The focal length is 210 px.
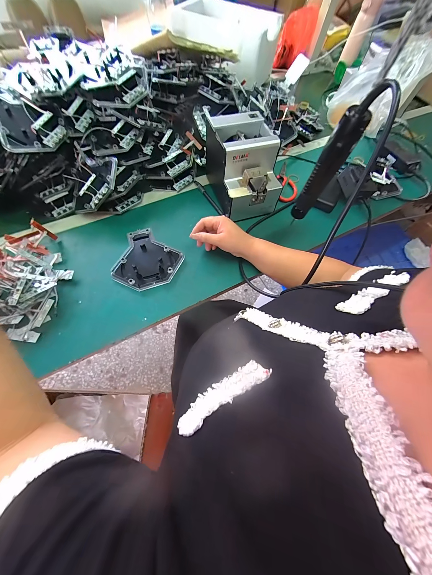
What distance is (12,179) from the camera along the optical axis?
0.465m

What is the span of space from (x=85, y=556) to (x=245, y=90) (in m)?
0.874

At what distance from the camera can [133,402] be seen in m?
0.707

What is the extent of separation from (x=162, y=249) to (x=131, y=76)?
39.6cm

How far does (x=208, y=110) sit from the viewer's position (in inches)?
22.82

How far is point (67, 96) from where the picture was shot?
1.578 feet

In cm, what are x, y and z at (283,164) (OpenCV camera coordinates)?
(20.7, -37.9, 64.2)

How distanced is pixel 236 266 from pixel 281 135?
47.9cm

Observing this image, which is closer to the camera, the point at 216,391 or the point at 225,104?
the point at 216,391

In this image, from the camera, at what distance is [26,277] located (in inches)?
14.59

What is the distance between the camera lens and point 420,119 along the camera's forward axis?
874 millimetres

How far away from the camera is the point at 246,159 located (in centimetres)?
44.3

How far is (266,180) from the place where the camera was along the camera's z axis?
45.8 centimetres

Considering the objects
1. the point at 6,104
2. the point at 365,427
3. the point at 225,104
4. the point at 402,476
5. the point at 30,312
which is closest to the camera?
the point at 402,476

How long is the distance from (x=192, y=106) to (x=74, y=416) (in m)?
1.003

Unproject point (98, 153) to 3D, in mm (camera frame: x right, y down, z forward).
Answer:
(-276, -314, 487)

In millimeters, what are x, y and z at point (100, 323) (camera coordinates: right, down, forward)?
(-224, 70, 404)

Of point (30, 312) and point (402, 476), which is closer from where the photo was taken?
point (402, 476)

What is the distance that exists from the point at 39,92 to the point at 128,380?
41.19 inches

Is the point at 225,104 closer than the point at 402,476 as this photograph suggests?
No

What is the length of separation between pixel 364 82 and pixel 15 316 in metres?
1.163

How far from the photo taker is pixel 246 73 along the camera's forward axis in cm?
100.0

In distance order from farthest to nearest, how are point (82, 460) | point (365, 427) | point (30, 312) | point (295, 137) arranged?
1. point (295, 137)
2. point (30, 312)
3. point (82, 460)
4. point (365, 427)
